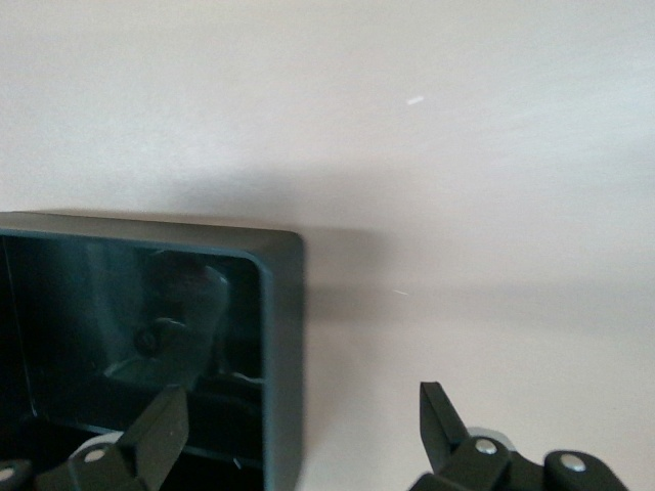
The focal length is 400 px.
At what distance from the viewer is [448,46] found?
255 mm

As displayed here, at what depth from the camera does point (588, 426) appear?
0.288m

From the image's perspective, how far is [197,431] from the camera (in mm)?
347

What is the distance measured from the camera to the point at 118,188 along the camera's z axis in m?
0.337

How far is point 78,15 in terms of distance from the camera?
1.016 ft

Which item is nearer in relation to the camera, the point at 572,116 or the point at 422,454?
the point at 572,116

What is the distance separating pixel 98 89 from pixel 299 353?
0.880ft

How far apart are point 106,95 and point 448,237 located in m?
0.294

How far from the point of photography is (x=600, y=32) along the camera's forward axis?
234mm

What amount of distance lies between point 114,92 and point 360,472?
1.253 ft

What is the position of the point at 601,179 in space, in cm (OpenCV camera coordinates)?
(17.3, -4.3, 25.1)

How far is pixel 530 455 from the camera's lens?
0.995 feet

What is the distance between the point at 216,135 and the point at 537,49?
0.753 ft

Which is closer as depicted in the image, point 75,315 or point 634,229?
point 634,229

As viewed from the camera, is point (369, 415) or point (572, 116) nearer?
point (572, 116)

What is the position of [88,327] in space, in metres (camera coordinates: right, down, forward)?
(-0.221, 0.074, 0.360)

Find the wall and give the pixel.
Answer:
(281, 339)

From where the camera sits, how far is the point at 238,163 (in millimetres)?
308
